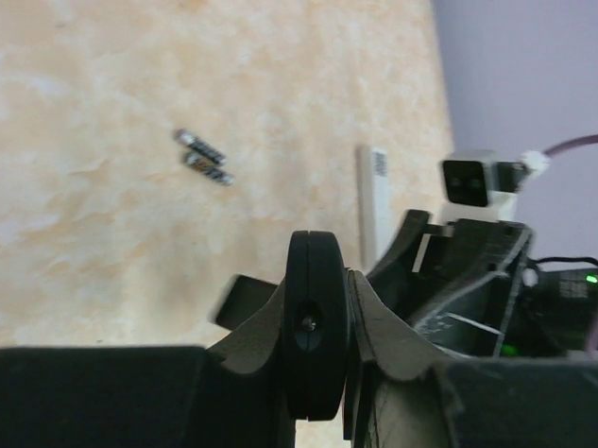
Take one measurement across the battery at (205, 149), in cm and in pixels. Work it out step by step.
Actual size: about 4.3 cm
Edge pixels: (176, 131), (224, 162)
Apparent size = sqrt((224 - 176)^2 + (162 - 131)^2) = 57 px
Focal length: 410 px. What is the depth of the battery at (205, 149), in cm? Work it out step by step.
Depth = focal length * actual size / apparent size = 410 * 4.3 / 57 = 30.9 cm
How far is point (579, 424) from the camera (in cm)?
3.1
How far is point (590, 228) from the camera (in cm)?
69.3
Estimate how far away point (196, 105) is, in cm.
32.3
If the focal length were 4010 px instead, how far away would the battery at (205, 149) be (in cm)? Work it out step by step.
Depth = focal length * actual size / apparent size = 4010 * 4.3 / 57 = 302.5 cm
